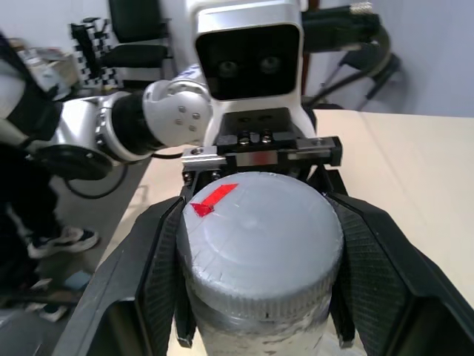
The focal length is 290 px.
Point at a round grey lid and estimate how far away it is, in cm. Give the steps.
Location: (258, 233)
Opposite edges: (178, 231), (338, 260)
Span in pixels = sqrt((338 - 178)^2 + (260 - 231)^2) = 163 px
Real span: about 4.2 cm
Depth = focal length * real span / span in pixels = 290 * 4.2 / 163 = 7.5 cm
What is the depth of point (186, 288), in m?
0.081
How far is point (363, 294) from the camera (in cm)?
7.1
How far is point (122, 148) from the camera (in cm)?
26.4
